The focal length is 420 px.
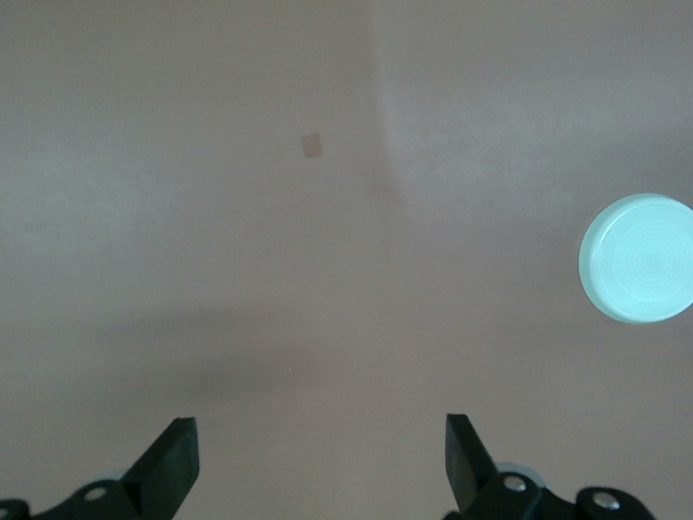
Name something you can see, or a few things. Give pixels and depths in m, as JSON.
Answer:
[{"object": "green plate", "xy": [639, 259], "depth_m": 0.559}]

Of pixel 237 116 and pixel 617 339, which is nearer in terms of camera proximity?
pixel 237 116

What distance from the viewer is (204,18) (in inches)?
21.10

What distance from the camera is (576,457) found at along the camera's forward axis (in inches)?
23.95

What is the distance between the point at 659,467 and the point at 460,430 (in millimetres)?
679

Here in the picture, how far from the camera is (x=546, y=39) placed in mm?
546

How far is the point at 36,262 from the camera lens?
1.856 ft

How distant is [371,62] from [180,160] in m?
0.284

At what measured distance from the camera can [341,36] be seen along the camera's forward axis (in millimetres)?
541

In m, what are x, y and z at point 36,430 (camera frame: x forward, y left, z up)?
(0.591, 0.445, -0.235)

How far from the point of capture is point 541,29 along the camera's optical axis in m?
0.544

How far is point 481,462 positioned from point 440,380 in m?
0.497

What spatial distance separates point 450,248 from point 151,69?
18.13 inches

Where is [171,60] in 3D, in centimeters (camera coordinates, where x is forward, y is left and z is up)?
(54.1, 23.2, 26.6)

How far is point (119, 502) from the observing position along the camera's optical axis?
101mm

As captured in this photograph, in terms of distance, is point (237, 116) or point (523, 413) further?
point (523, 413)

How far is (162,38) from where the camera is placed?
0.538m
